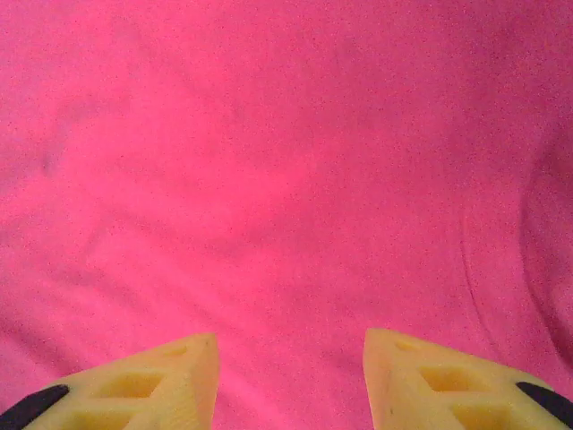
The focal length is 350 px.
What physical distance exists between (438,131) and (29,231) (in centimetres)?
27.0

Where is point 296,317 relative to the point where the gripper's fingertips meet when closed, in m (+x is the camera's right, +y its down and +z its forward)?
(0.003, 0.016, 0.082)

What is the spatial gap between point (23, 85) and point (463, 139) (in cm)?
26.8

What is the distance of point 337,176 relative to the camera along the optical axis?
0.159 metres

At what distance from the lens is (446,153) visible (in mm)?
141

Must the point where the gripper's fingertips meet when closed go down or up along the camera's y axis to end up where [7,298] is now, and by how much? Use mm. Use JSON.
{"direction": "down", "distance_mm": 29}

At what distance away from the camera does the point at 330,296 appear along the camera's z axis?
16.7cm

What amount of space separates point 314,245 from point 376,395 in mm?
90

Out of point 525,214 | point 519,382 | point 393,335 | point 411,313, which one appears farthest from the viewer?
point 411,313

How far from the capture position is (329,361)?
171 mm

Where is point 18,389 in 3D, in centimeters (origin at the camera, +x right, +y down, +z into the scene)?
(-21.4, 13.8, 27.5)

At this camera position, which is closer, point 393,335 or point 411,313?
point 393,335

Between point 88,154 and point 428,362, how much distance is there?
0.221 metres

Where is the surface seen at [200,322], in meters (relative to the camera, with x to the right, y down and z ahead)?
(-0.049, 0.061, 0.198)

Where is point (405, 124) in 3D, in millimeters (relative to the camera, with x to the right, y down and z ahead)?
(49, -38, 145)

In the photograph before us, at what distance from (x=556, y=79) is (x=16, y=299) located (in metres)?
0.351

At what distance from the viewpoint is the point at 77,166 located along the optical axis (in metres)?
0.220

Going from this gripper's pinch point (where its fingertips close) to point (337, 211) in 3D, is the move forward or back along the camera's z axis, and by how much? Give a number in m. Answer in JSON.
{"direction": "forward", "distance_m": 0.067}

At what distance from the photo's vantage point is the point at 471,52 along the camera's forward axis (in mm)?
133

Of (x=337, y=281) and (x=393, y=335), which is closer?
(x=393, y=335)

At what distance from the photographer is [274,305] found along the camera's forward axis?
17.9 cm

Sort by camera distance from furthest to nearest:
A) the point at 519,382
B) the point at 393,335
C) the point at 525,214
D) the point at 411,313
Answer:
the point at 411,313, the point at 525,214, the point at 393,335, the point at 519,382

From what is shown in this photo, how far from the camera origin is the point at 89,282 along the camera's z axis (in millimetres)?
230

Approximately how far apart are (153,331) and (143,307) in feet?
0.051

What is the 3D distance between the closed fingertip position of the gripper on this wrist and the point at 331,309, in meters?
0.077

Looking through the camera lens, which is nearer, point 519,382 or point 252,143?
point 519,382

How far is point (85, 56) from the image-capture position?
0.207 metres
